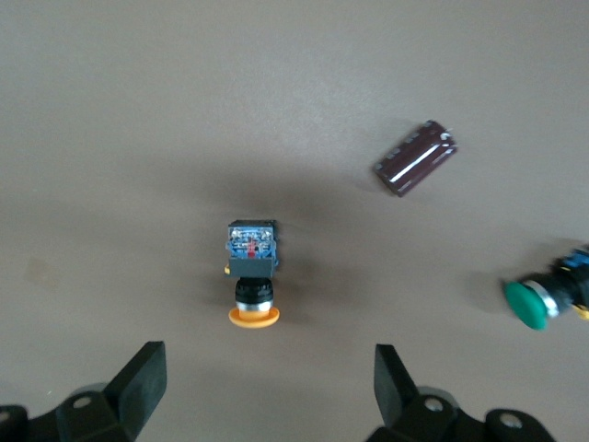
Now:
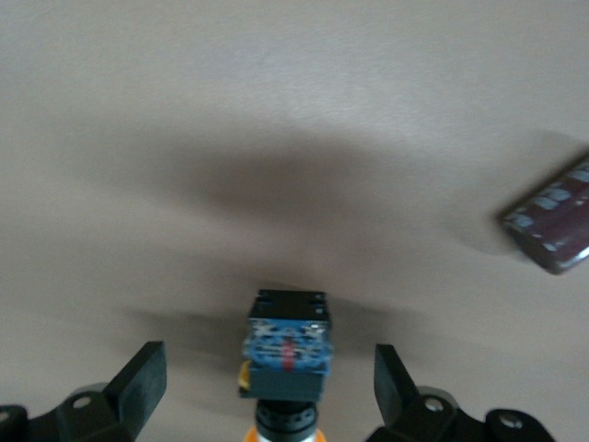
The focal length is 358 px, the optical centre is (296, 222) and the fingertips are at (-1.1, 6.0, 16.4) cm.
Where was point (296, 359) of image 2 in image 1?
[256, 250]
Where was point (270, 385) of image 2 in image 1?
[241, 267]
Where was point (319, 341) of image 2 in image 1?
[268, 239]
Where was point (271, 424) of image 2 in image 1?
[243, 293]
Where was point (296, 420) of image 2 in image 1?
[258, 290]
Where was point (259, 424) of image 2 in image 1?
[237, 295]
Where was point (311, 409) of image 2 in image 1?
[268, 285]
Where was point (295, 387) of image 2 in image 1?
[256, 268]
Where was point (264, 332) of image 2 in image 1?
[237, 235]
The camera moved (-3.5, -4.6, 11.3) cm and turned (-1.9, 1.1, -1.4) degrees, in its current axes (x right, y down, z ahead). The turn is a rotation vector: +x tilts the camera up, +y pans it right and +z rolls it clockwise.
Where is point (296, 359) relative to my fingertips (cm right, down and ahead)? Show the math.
Same point in image 1: (256, 250)
Lens distortion: small
Without the rotation = (256, 250) rotated by (1.9, -1.1, 1.4) degrees = (249, 237)
Parallax in y = 237 - 359 = -122 px
Pixels from centre = 237 - 222 = 15 px
Depth = (focal length * move down - pixels from centre * move ahead) / parallax = (358 * (-4.6) - 15 * 11.3) / (-122) = (-1646.8 - 169.5) / (-122) = -1816.3 / (-122) = 14.9 cm
Right of the camera = (x - centre x) * depth / focal length = (296 - 296) * 14.9 / 358 = 0.0 cm
Down from the camera = (y - centre y) * depth / focal length = (359 - 222) * 14.9 / 358 = 5.7 cm
From the fingertips = (right, down, depth) - fingertips = (0.0, 5.7, 14.9) - (-1.1, 6.0, 16.4) = (1.1, -0.3, -1.5) cm
Would the fingertips close on that exact spot? yes
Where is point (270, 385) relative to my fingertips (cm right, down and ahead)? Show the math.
Same point in image 1: (241, 267)
Lens distortion: small
Without the rotation = (241, 267) rotated by (1.9, -1.1, 1.4) degrees = (233, 254)
Parallax in y = 254 - 385 = -131 px
Pixels from centre = 254 - 222 = 32 px
Depth = (focal length * move down - pixels from centre * move ahead) / parallax = (358 * (-4.6) - 32 * 11.3) / (-131) = (-1646.8 - 361.6) / (-131) = -2008.4 / (-131) = 15.3 cm
Right of the camera = (x - centre x) * depth / focal length = (270 - 296) * 15.3 / 358 = -1.1 cm
Down from the camera = (y - centre y) * depth / focal length = (385 - 222) * 15.3 / 358 = 7.0 cm
From the fingertips = (right, down, depth) - fingertips = (-1.1, 7.0, 15.3) - (-1.1, 6.0, 16.4) = (0.0, 1.0, -1.1) cm
Would the fingertips close on that exact spot? yes
